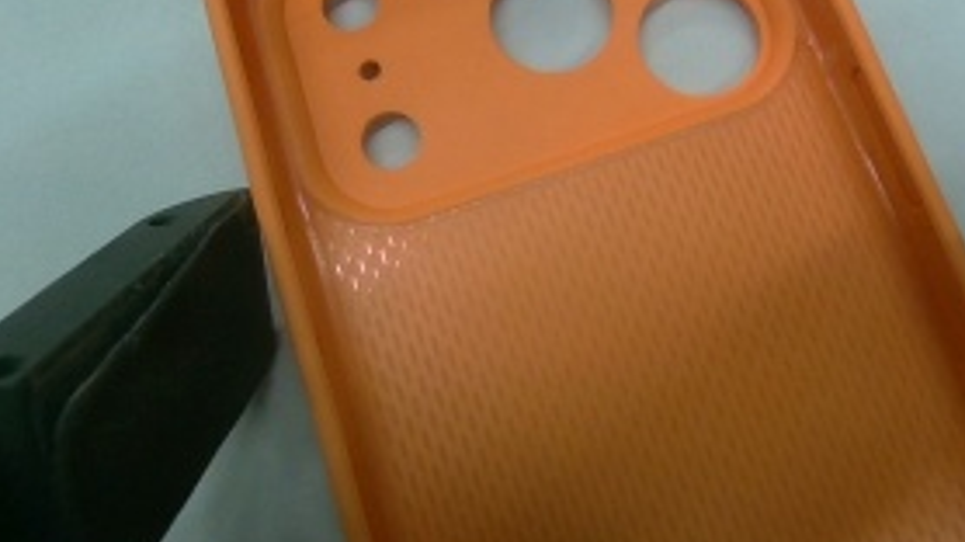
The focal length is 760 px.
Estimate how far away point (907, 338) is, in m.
0.095
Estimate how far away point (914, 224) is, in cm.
9.5
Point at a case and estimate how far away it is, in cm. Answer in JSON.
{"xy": [654, 328], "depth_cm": 9.5}
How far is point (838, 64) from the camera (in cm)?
10.1
